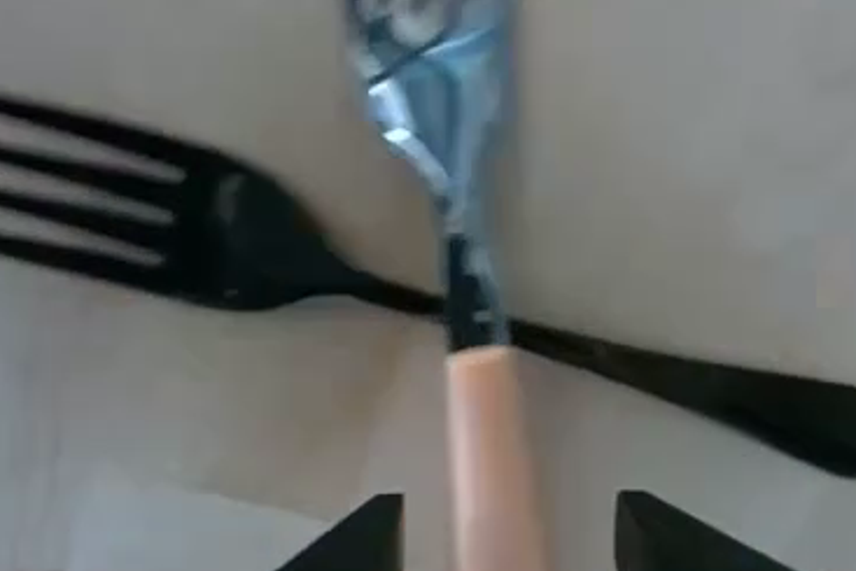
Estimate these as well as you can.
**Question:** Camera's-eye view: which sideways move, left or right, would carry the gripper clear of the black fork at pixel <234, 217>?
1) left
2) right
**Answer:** 2

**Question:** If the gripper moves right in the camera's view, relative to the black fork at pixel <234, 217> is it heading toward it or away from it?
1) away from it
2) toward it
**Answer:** 1

